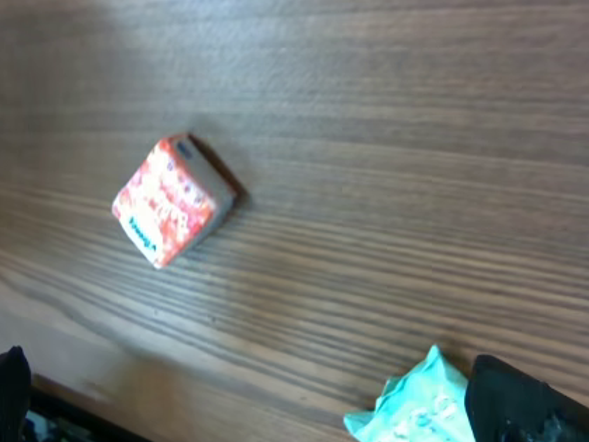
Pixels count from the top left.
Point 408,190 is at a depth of 24.2 cm.
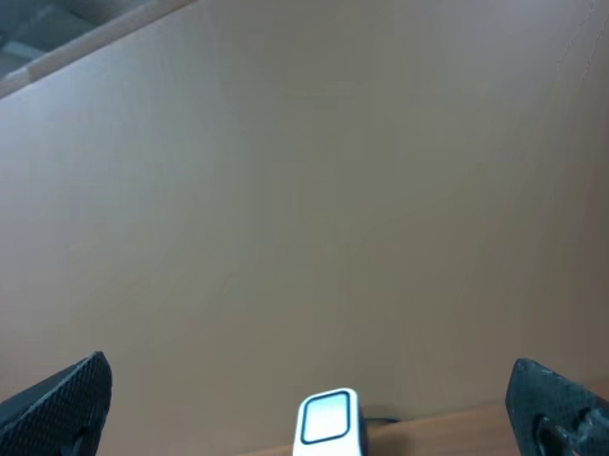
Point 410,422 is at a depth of 62.6 cm.
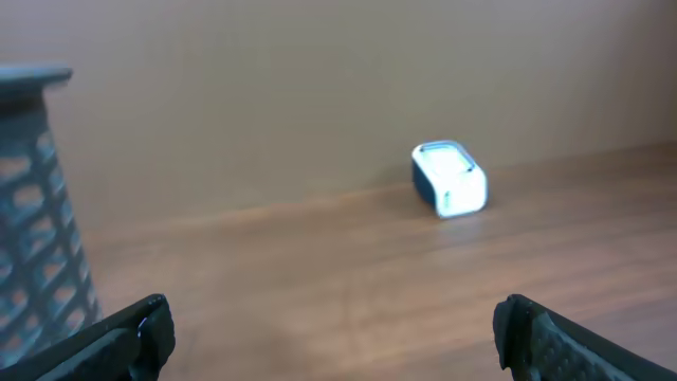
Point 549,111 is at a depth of 70.1 cm.
